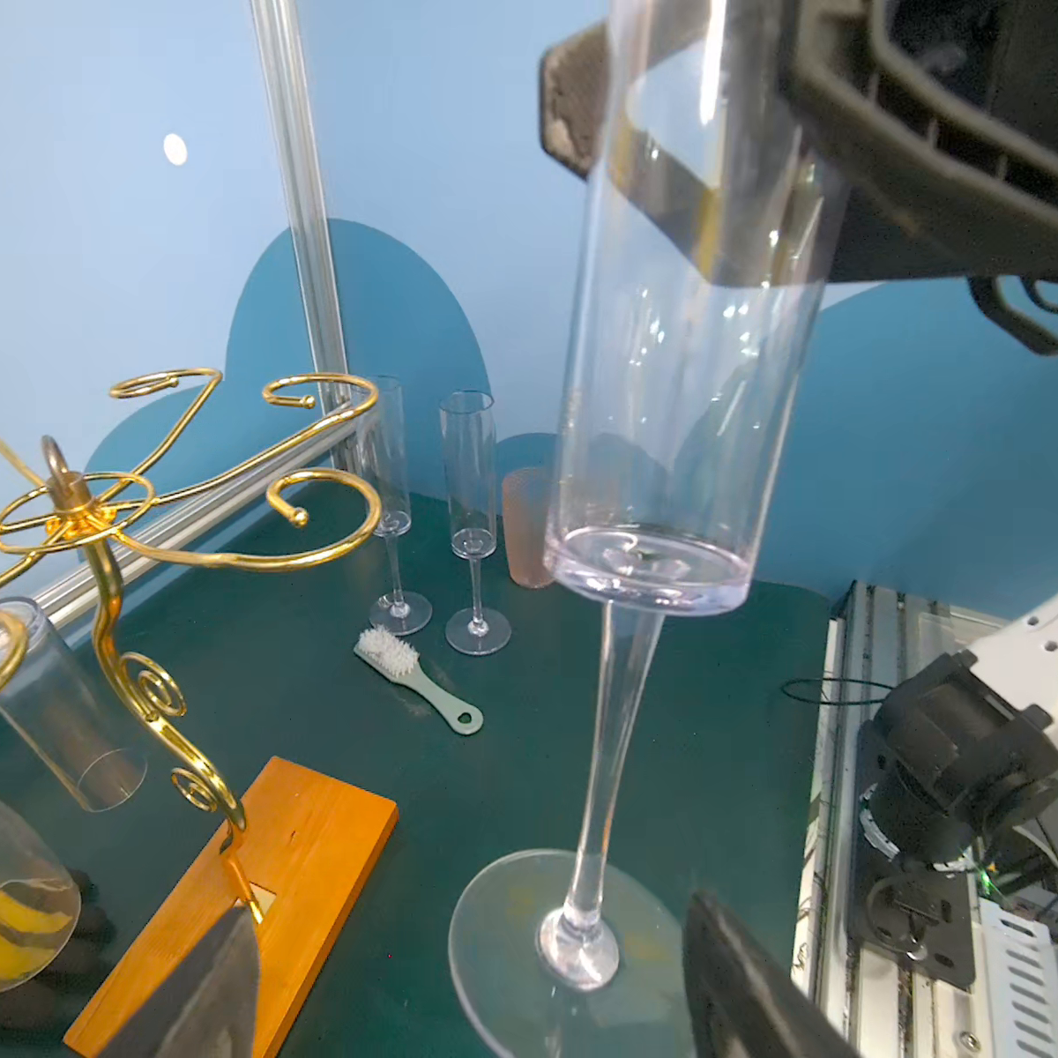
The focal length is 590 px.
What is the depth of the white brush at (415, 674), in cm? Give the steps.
Actual size ≈ 15.8 cm
Opposite edges: (361, 633), (480, 725)
Apparent size = √((480 - 361)² + (725 - 633)²) = 150 px
Distance from the camera = focal length × actual size / apparent size = 590 × 15.8 / 150 = 62.1 cm
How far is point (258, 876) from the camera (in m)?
0.43
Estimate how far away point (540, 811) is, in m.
0.48
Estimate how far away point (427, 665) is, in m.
0.60
